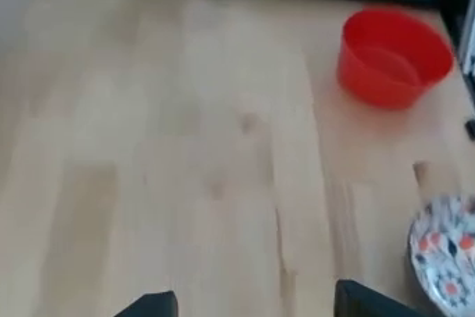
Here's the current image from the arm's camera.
Q: What width must the gripper clear to close on the red bowl?
[A] 11.3 cm
[B] 5.3 cm
A: [A]
